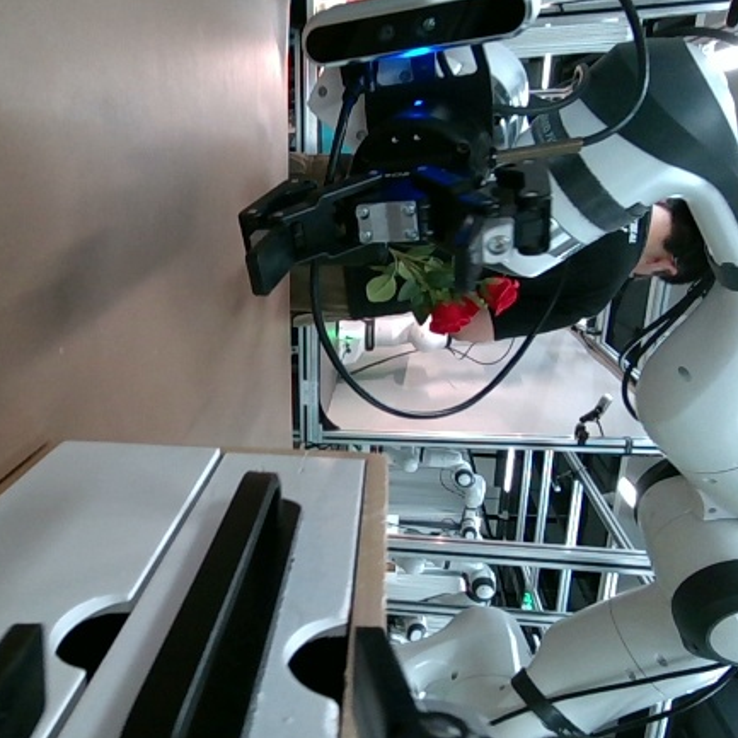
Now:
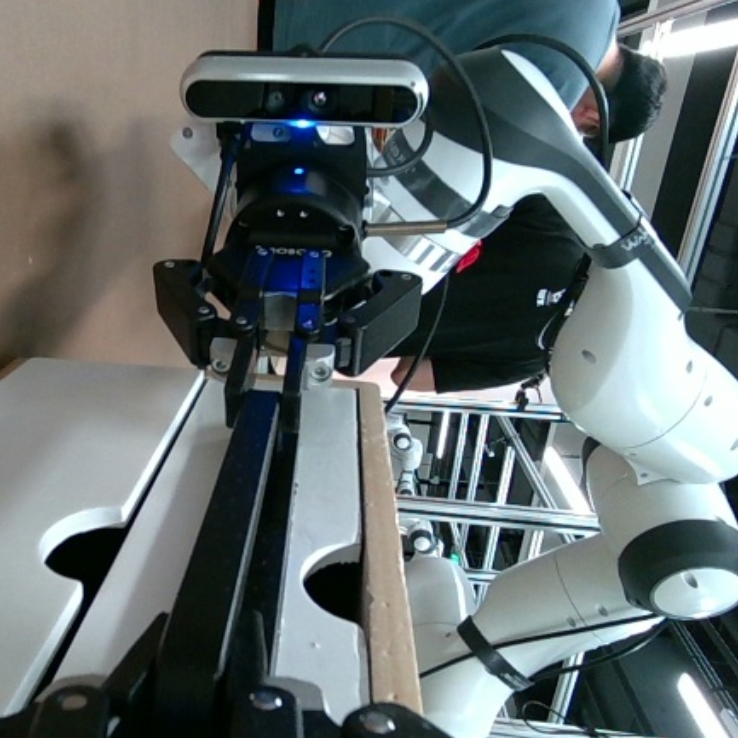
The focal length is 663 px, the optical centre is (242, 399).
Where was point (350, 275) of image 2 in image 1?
moved
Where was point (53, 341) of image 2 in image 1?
[88, 422]
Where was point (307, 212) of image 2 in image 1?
moved
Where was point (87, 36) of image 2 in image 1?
[108, 139]
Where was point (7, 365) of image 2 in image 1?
[41, 448]
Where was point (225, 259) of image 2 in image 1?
moved
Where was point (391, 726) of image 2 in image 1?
on the gripper
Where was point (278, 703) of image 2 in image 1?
on the gripper
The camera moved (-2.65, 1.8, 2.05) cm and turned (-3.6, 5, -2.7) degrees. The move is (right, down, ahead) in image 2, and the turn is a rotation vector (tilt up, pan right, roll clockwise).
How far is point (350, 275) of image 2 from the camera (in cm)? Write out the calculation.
In image 1: it moved, so can't triangulate
Estimated depth ≈ 32.8 cm
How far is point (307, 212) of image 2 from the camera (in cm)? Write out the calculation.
In image 1: it moved, so can't triangulate
Estimated depth ≈ 32.2 cm
